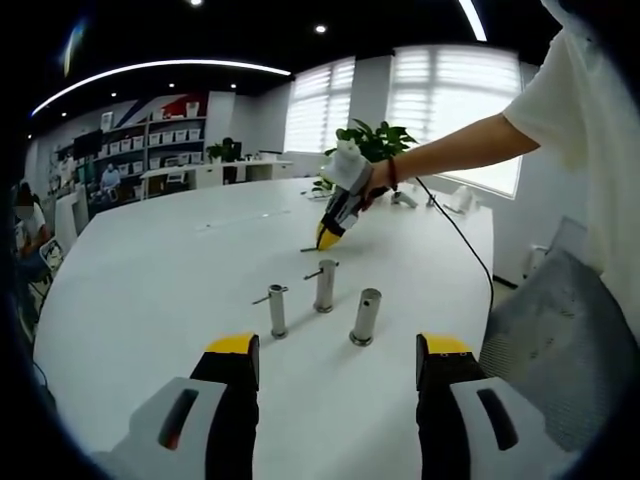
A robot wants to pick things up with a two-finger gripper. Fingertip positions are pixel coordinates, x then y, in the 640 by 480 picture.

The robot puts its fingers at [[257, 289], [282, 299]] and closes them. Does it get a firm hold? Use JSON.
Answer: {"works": false, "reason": "finger_hits_object"}

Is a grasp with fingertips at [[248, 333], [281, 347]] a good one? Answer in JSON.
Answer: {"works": false, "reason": "misses"}

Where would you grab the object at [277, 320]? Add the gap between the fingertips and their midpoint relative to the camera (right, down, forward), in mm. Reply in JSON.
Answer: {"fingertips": [[263, 306], [292, 318]], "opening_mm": 34, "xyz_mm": [-57, 68, 198]}

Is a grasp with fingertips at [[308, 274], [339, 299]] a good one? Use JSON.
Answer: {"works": true}

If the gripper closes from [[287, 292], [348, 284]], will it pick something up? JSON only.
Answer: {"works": true}

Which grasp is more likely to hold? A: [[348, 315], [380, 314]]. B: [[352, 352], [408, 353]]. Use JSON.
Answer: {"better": "A", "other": "misses"}

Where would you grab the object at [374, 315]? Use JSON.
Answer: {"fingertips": [[341, 315], [389, 317]]}

